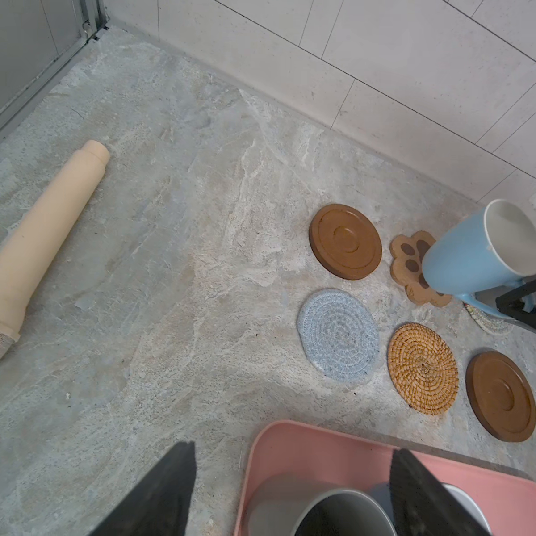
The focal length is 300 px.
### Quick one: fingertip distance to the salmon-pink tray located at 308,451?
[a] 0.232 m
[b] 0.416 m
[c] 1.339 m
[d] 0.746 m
[a] 0.232 m

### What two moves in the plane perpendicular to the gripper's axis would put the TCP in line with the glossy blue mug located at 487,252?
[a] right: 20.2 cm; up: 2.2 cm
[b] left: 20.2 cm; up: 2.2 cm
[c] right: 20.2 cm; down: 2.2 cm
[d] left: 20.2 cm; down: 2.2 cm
[c] right: 20.2 cm; down: 2.2 cm

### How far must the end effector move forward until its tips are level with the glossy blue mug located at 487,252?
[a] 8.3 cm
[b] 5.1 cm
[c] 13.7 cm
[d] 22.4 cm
[d] 22.4 cm

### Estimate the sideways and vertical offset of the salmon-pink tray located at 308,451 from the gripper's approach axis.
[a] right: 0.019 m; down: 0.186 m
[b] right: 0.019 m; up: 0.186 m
[a] right: 0.019 m; down: 0.186 m

